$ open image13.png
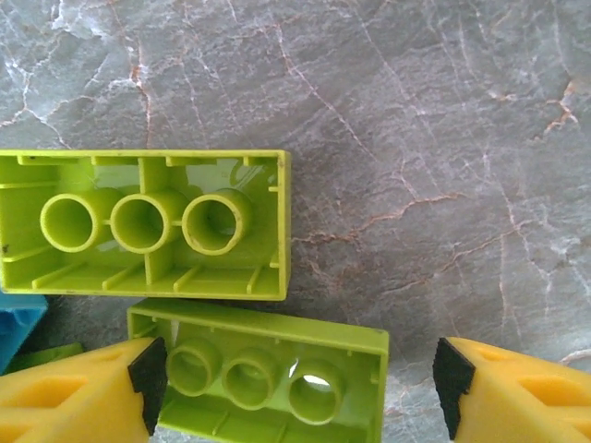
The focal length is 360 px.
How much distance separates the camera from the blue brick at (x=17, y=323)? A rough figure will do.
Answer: It's about 9 cm away.
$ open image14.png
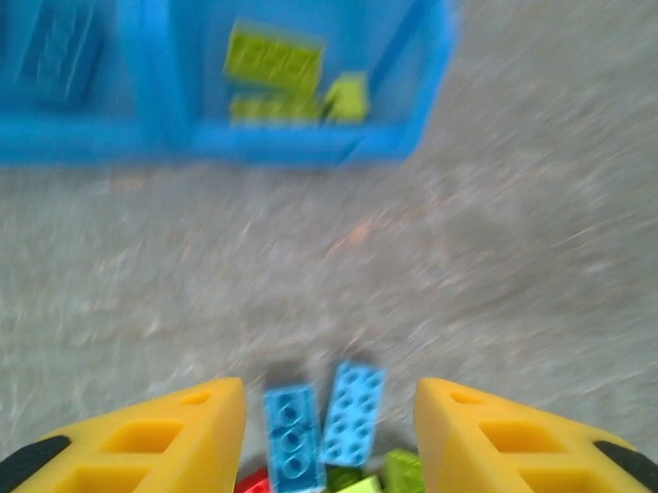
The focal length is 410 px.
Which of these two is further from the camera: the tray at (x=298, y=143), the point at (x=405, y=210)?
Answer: The point at (x=405, y=210), I'd say.
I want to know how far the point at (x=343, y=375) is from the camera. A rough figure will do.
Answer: The camera is 27 cm from the point at (x=343, y=375).
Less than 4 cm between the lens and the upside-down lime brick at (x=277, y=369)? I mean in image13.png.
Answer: no
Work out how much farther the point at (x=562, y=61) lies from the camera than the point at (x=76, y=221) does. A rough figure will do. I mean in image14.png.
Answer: That's about 9 cm.
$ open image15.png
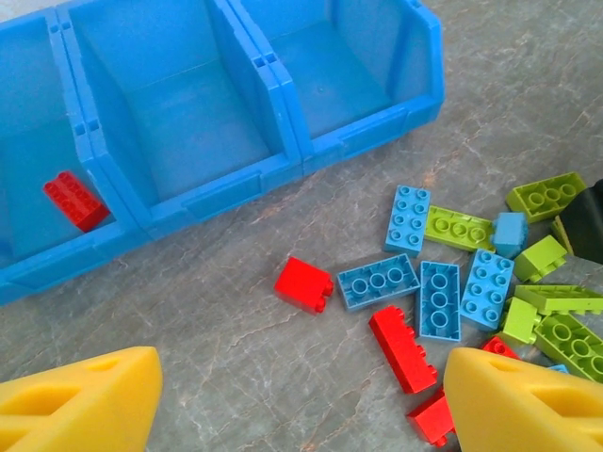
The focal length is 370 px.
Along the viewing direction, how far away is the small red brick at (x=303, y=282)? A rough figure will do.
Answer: I'd say 31 cm.
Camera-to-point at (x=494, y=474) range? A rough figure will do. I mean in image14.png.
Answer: About 6 cm from the camera.
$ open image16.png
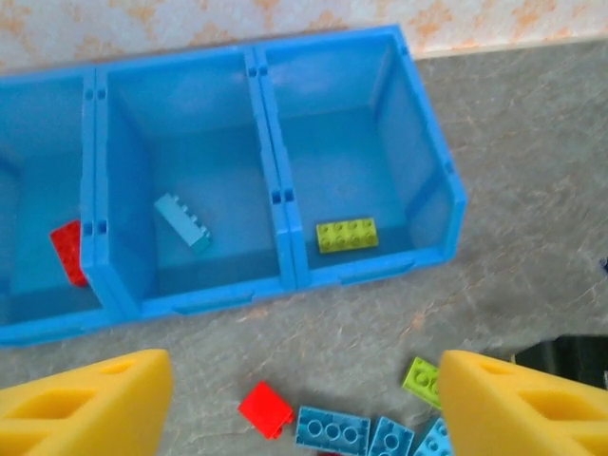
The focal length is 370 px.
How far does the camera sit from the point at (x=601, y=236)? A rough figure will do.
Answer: Roughly 42 cm.
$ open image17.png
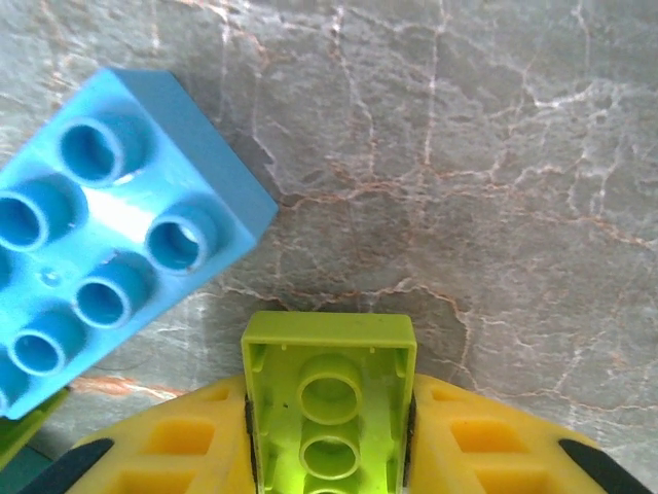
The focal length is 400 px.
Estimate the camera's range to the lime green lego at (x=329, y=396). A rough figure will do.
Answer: Close to 8 cm.
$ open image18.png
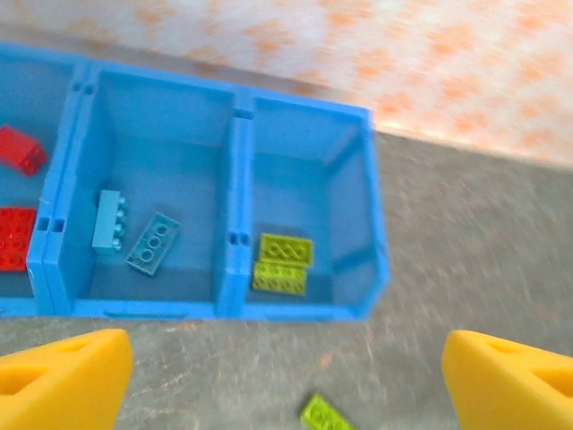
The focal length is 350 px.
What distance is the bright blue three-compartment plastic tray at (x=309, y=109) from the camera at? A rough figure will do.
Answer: It's 40 cm away.
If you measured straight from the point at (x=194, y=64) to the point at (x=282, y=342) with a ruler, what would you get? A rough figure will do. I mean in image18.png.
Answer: I get 38 cm.
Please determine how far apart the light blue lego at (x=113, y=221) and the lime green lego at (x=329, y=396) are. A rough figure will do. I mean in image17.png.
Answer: Just about 5 cm.
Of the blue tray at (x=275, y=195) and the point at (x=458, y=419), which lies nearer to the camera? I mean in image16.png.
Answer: The point at (x=458, y=419) is the nearer one.
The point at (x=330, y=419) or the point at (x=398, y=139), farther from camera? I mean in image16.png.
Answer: The point at (x=398, y=139) lies farther out.
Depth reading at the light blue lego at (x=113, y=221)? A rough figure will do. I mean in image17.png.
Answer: Around 6 cm.
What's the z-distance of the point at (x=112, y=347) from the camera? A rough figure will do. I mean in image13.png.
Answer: The camera is 8 cm from the point at (x=112, y=347).
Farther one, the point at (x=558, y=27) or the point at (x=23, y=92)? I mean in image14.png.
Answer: The point at (x=558, y=27), I'd say.
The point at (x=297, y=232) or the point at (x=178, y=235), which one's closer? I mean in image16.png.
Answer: The nearer one is the point at (x=297, y=232).
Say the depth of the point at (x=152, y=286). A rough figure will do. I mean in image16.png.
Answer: It's 37 cm away.
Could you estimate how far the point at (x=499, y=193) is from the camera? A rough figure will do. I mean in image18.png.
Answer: It's 59 cm away.
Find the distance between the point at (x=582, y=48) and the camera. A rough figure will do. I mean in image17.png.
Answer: 7 cm or so.
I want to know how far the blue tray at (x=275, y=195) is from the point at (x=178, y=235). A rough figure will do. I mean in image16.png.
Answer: Best guess: 15 cm.
